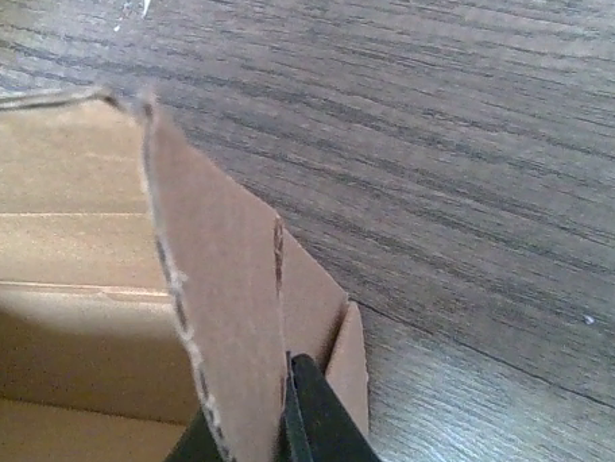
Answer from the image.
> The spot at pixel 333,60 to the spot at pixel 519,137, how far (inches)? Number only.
2.7
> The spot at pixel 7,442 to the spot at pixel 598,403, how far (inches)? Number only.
7.4
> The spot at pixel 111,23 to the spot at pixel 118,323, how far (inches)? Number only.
5.2
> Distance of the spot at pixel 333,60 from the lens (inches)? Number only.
7.5
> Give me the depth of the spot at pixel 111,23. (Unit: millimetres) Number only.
221
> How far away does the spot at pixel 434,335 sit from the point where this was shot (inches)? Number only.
6.9
